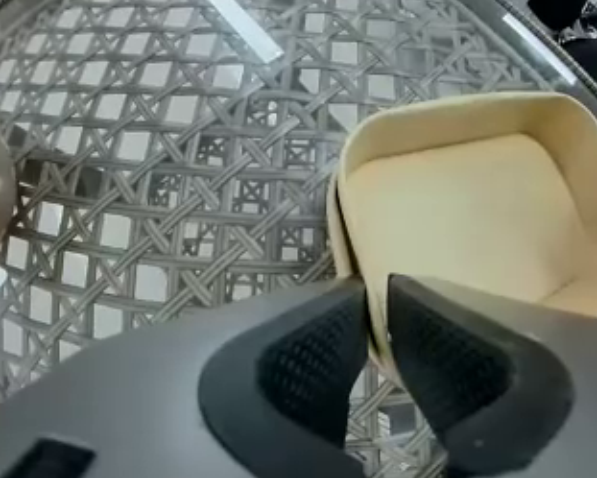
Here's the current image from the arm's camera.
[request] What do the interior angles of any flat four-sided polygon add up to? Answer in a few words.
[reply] 360 degrees
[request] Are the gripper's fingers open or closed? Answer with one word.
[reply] Closed
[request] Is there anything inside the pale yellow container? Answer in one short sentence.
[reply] No, the container looks empty.
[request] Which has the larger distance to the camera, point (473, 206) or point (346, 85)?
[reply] point (346, 85)
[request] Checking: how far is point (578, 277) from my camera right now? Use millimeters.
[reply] 126 mm
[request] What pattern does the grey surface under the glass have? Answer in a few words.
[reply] A criss-cross woven lattice
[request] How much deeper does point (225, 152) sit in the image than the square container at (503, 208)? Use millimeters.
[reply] 57 mm
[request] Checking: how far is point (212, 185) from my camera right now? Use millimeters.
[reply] 186 mm
